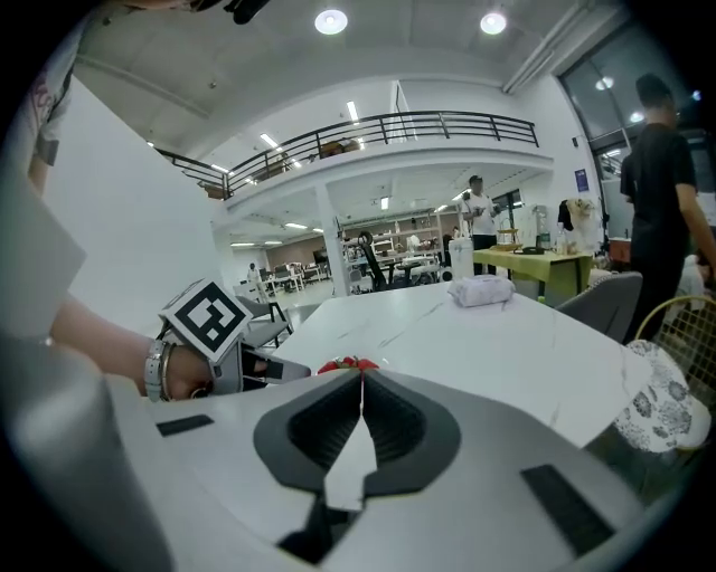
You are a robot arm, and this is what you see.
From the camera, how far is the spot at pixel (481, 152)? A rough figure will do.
247 cm.
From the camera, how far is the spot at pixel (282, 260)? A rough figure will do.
615 cm.
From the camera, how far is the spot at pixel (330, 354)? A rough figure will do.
37 cm.
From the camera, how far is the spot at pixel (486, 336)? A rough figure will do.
30 cm.
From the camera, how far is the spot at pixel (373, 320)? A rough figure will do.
51 cm.
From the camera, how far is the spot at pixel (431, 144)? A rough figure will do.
253 cm.
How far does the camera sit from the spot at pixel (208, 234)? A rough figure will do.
156 cm.
